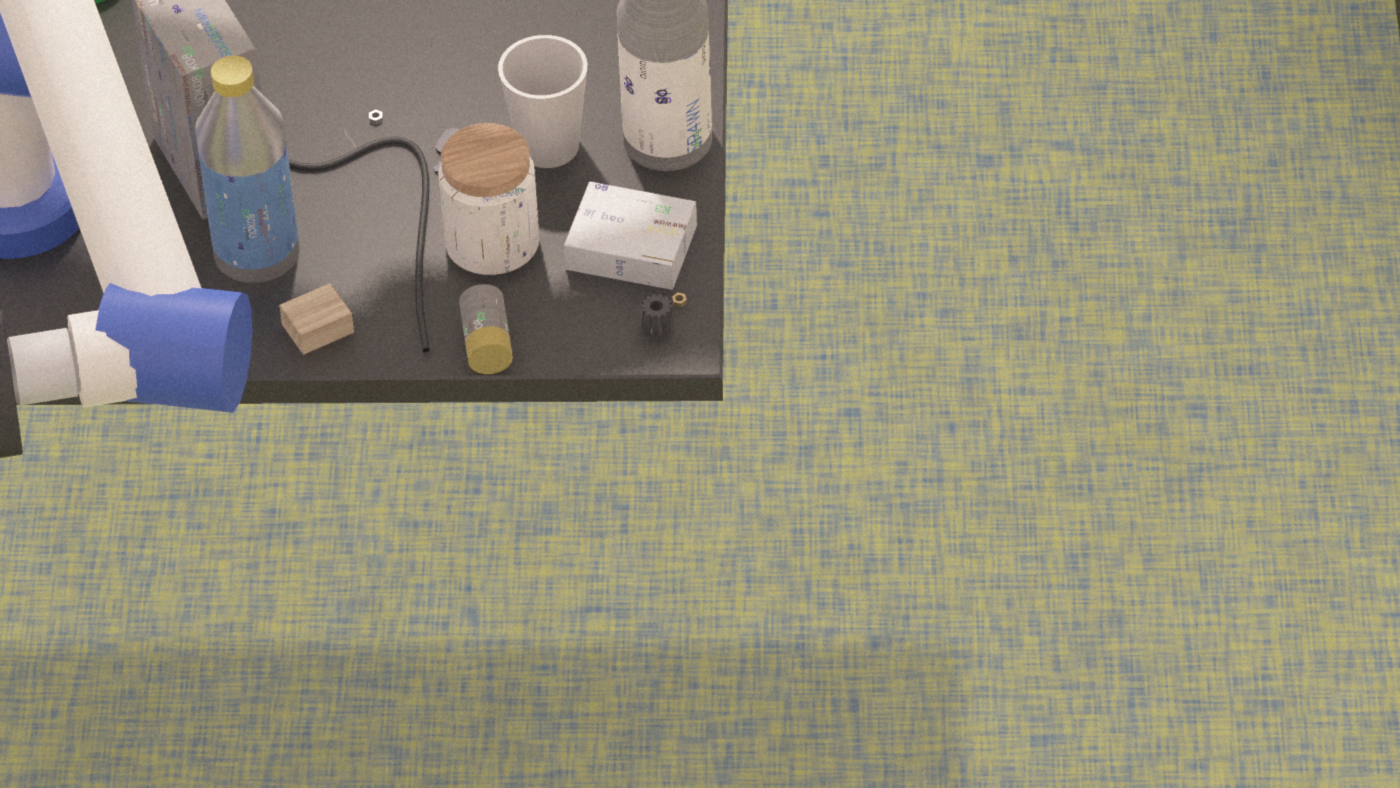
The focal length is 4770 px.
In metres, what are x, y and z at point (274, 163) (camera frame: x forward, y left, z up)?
(3.523, 0.314, 0.170)

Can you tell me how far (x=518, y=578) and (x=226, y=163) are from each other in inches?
35.05

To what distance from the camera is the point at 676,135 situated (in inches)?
143.37

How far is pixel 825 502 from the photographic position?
4.360 m

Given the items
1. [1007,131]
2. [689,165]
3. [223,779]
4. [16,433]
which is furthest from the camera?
[1007,131]

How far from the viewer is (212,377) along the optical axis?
3362 mm

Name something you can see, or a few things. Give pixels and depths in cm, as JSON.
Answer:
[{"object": "box", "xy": [630, 235], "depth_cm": 358.8}]

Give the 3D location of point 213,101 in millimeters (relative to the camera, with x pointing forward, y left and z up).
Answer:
(3496, 356, 214)

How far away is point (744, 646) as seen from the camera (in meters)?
4.254

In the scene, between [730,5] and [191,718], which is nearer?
[191,718]

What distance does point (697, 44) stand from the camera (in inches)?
141.08

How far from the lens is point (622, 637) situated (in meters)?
4.264

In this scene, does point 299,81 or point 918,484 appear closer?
point 299,81

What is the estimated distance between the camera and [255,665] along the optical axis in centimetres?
425.3

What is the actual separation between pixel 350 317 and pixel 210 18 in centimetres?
24.8

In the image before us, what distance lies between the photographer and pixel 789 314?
4512 mm

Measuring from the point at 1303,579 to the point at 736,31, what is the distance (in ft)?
2.859

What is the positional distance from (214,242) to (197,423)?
865mm
